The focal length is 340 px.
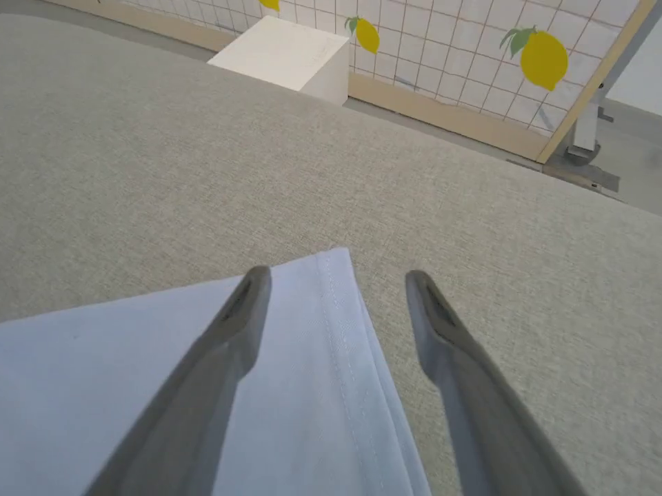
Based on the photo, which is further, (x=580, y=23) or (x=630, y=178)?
(x=630, y=178)

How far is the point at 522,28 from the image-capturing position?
562mm

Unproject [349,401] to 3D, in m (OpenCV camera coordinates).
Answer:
(0.009, 0.071, 0.158)

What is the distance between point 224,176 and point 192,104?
0.095m

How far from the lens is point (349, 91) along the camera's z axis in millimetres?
843

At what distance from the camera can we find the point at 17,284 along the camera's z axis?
18.6 cm

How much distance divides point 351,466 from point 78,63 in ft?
1.344

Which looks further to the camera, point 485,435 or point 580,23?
point 580,23

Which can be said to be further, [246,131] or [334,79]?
[334,79]

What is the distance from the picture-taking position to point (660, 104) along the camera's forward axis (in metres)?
0.679

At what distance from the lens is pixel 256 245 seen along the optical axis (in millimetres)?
202

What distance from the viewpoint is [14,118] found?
0.874 feet

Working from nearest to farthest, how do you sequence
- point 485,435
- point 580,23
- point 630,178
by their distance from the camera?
point 485,435 → point 580,23 → point 630,178

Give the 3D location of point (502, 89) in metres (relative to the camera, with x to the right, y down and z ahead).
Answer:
(0.332, -0.308, 0.657)

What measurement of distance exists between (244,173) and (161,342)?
0.121m

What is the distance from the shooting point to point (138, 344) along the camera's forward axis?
17.0 centimetres

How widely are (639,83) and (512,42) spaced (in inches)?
12.51

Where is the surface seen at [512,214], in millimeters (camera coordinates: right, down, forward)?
(118, -22, 223)

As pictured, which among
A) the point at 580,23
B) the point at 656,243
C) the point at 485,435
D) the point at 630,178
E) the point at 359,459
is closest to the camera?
the point at 485,435

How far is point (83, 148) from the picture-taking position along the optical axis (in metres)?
0.245

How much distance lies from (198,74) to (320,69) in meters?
0.440

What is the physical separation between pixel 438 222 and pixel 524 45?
0.561 meters

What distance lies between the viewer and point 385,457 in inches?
5.77
